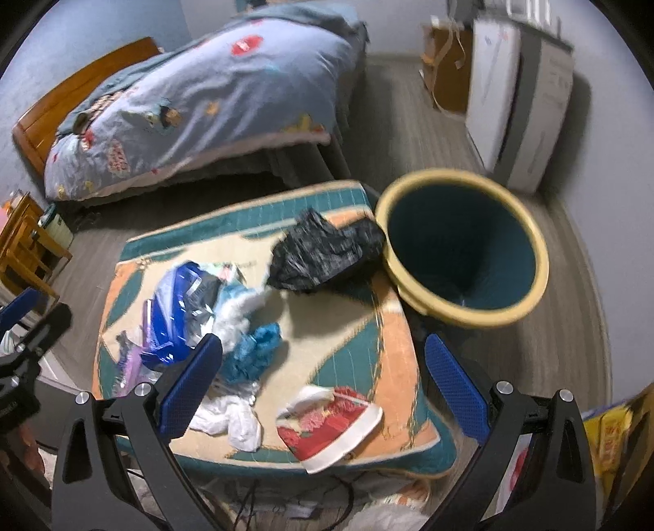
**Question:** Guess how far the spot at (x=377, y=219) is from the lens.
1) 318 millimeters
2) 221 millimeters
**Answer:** 1

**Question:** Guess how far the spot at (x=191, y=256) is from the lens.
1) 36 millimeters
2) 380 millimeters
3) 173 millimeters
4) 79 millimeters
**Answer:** 2

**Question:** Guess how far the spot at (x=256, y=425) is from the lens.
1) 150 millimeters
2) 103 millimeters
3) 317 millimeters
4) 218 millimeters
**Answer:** 4

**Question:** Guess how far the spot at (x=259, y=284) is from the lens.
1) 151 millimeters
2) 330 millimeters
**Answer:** 2

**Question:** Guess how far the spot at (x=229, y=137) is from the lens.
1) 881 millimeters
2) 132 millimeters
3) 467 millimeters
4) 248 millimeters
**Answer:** 3

